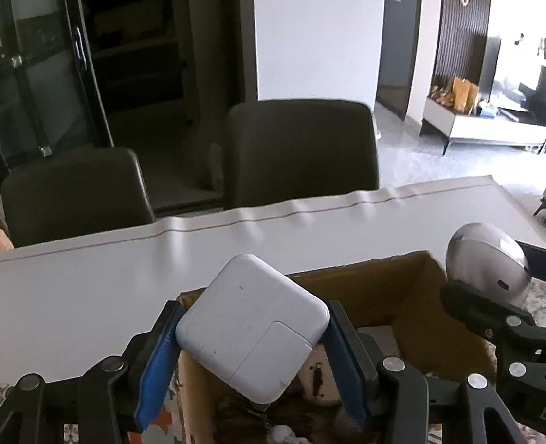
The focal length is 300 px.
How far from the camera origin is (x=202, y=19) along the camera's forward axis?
3.627 feet

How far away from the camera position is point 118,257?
44.8 centimetres

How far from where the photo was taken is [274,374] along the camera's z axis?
3.46 inches

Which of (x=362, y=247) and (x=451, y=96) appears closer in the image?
(x=362, y=247)

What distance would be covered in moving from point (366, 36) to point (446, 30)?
58.78 inches

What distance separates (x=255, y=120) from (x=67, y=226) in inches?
18.29

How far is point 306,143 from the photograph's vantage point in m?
0.680

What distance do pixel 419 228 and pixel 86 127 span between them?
1431 millimetres

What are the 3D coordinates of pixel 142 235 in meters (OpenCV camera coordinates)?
(-0.226, 0.022, 0.486)

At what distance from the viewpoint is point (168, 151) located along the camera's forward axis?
211.6 cm

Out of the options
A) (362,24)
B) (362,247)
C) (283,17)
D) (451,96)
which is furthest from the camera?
(451,96)

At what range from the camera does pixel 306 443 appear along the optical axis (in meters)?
0.229

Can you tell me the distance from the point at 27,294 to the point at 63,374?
0.186 metres

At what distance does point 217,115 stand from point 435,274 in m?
1.404

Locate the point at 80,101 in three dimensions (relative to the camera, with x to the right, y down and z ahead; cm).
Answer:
(-87.9, -57.3, 109.4)

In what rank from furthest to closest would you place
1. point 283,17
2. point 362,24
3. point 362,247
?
point 362,24 > point 283,17 > point 362,247

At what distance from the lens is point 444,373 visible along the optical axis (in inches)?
9.06

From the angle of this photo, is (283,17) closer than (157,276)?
No

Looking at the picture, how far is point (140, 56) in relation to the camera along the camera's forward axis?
7.609ft

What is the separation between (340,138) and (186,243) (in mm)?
439

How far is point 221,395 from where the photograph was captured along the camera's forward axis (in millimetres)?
270

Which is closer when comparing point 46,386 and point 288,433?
point 46,386

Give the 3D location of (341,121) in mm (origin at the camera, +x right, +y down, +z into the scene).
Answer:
(167, -240, 677)
